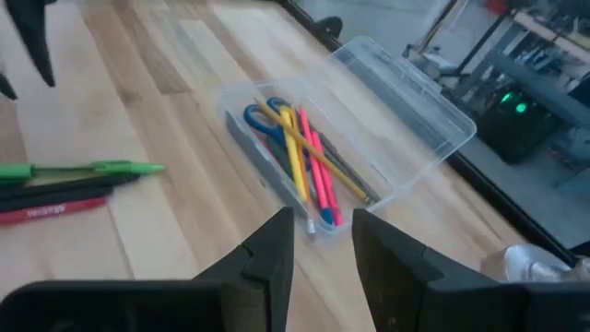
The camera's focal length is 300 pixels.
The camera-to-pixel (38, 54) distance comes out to 0.21 m.
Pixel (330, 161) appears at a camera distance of 0.36 m.
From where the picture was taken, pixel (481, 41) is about 2.66 m away.
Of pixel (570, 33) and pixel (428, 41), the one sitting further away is pixel (428, 41).
